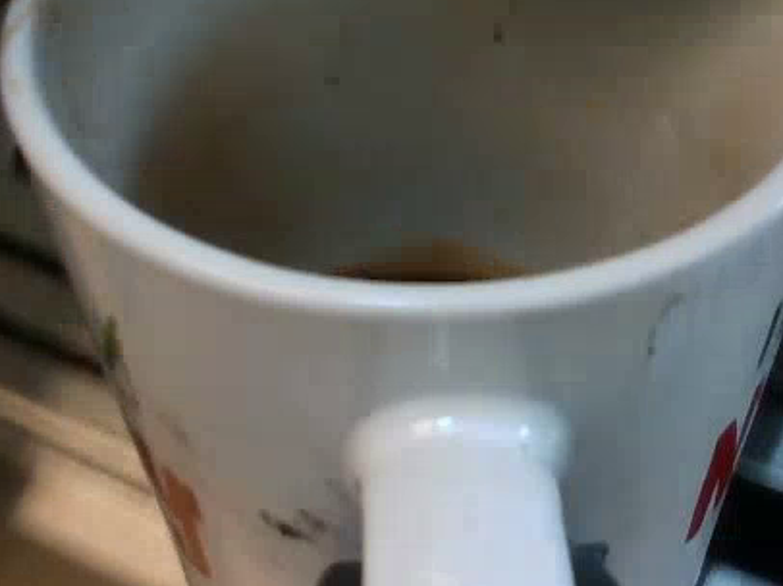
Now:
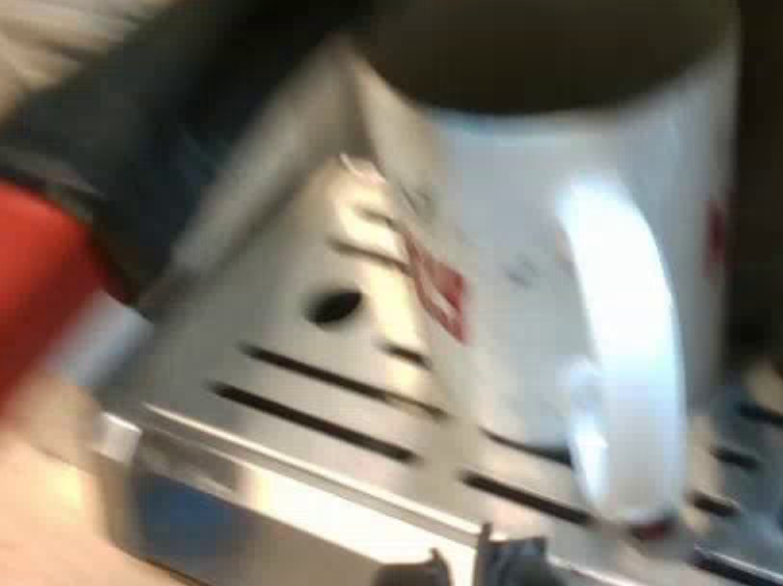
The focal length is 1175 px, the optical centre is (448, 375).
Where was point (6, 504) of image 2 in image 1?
out of view
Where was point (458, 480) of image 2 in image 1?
hidden
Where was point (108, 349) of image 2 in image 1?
out of view
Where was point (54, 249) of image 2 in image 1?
out of view
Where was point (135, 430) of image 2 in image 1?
out of view
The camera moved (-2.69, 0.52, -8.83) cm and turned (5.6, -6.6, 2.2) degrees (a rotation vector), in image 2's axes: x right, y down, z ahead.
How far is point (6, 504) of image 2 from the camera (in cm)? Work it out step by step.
Match in image 1: out of view, so can't triangulate
Depth: about 39.0 cm
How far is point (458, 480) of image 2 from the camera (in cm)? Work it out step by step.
Match in image 1: hidden, so can't triangulate
Depth: about 29.7 cm
